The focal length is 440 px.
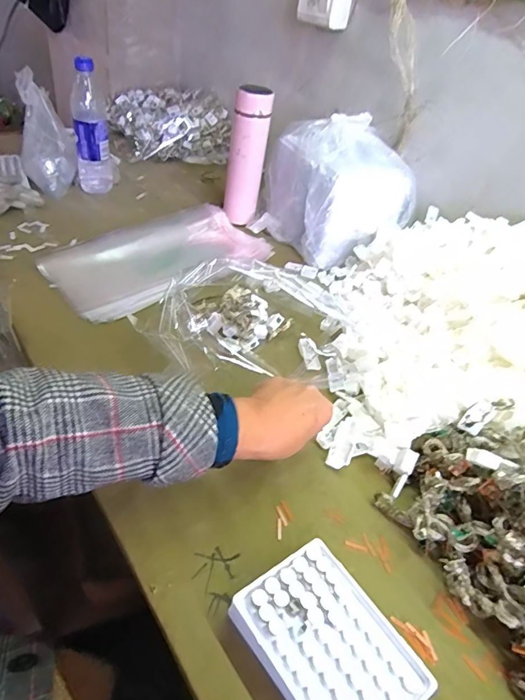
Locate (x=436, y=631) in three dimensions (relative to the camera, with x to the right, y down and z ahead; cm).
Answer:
(14.6, 24.0, 37.4)

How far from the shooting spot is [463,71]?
0.669 meters

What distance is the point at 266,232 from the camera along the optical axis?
851 mm

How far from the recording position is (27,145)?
32.29 inches

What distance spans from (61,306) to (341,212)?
17.98 inches

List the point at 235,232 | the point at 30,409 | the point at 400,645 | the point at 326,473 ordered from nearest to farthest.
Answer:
the point at 30,409 < the point at 400,645 < the point at 326,473 < the point at 235,232

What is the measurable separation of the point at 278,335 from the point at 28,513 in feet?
2.377

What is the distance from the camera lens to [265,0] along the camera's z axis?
3.054ft

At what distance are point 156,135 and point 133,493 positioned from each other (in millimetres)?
860

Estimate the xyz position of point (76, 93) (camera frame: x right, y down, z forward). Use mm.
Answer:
(-334, -455, 787)

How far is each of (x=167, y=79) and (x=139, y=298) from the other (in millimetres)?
867

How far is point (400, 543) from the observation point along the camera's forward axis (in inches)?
16.94

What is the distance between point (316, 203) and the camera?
0.707 metres

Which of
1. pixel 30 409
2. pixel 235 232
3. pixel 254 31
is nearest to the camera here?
pixel 30 409

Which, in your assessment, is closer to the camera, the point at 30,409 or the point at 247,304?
the point at 30,409

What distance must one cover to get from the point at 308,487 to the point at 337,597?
0.393ft

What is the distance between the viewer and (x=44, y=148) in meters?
0.821

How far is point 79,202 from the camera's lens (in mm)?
848

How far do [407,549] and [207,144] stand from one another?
958mm

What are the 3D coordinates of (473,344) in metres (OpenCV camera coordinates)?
(0.265, -0.004, 0.581)

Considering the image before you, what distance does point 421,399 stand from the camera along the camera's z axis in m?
0.518

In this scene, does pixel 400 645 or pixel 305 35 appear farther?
pixel 305 35

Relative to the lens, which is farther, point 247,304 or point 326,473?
point 247,304
